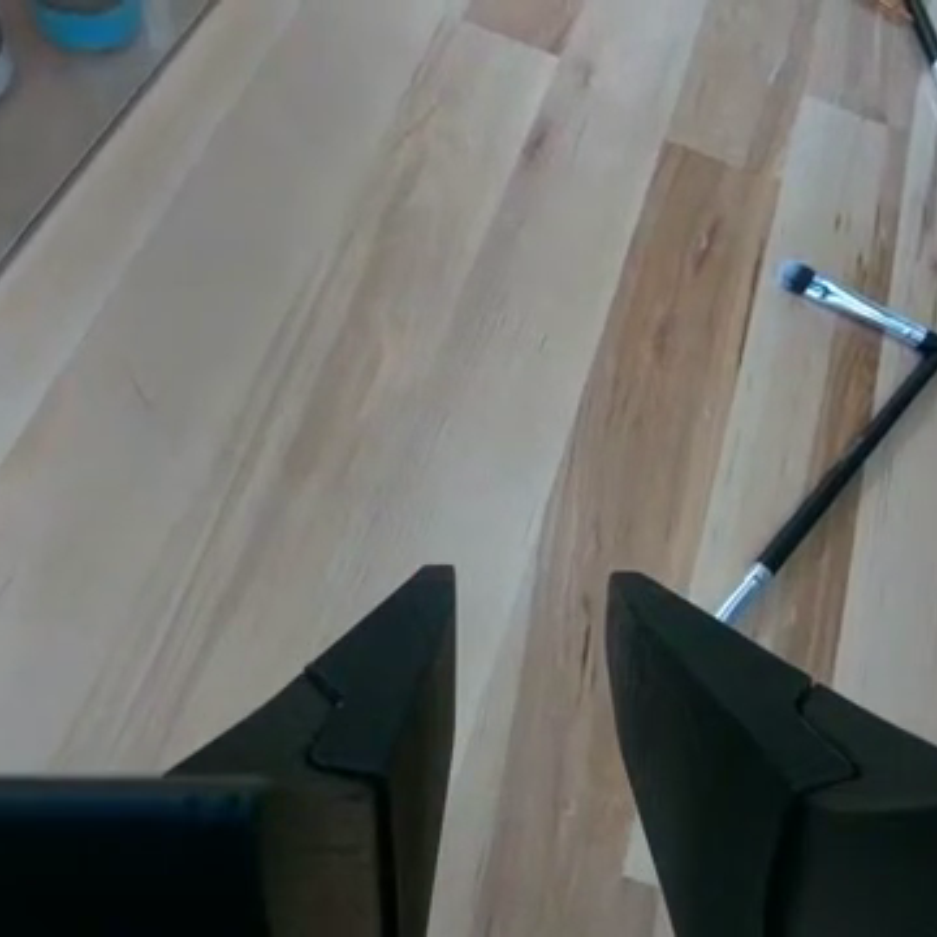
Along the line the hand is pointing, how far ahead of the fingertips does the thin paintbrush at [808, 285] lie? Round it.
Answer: Depth-wise, along the approach, the thin paintbrush at [808, 285] lies in front of the fingers by 18 cm.
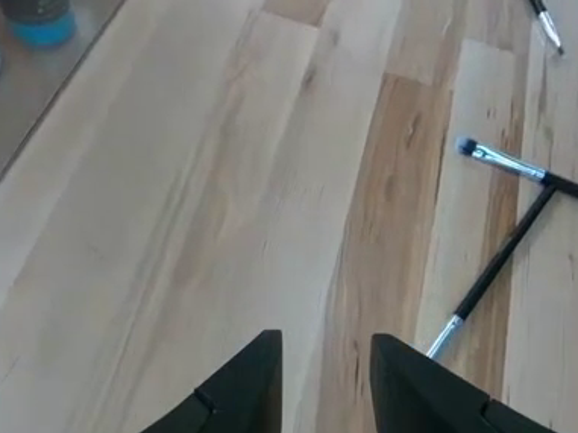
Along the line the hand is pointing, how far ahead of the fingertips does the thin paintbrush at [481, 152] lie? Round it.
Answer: Depth-wise, along the approach, the thin paintbrush at [481, 152] lies in front of the fingers by 18 cm.
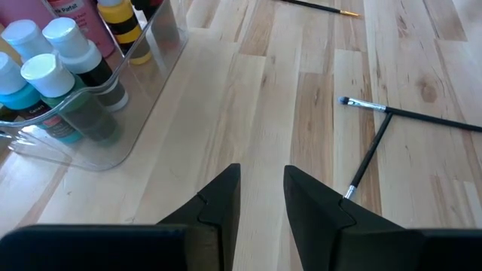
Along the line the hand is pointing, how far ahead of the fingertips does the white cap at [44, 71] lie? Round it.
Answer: Depth-wise, along the approach, the white cap at [44, 71] lies in front of the fingers by 9 cm.
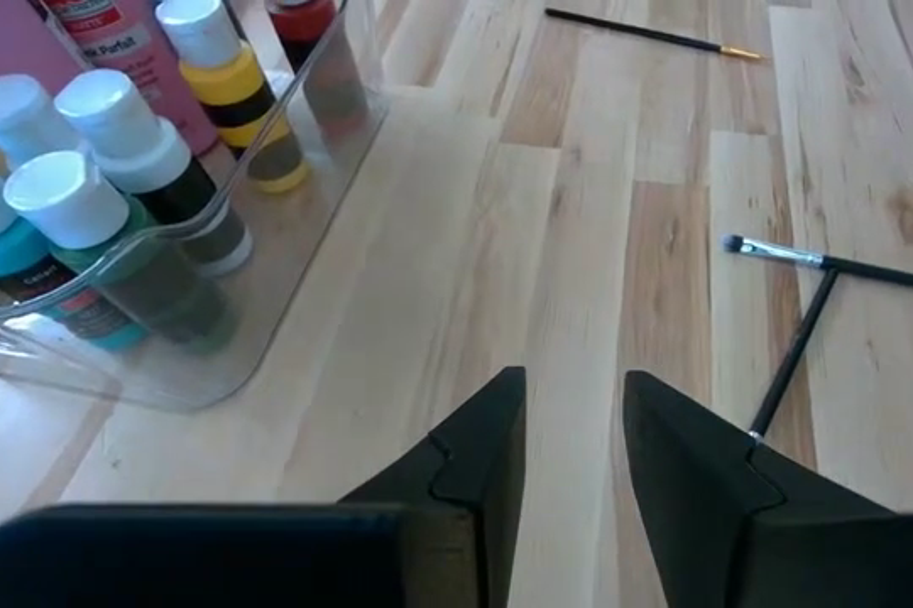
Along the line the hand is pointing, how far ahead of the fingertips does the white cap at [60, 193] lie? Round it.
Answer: Depth-wise, along the approach, the white cap at [60, 193] lies in front of the fingers by 8 cm.
